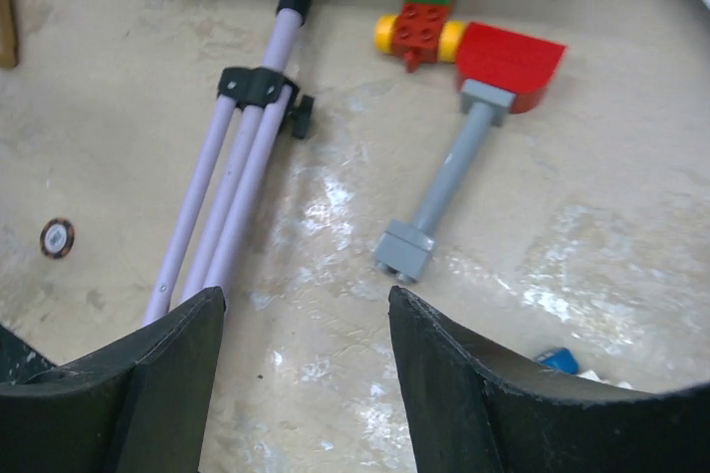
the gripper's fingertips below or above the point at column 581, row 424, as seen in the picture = above
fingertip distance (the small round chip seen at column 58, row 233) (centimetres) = 35.3
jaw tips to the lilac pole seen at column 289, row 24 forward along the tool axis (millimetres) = 262
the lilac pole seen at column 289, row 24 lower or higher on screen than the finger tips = higher
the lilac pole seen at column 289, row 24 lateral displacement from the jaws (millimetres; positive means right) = -11
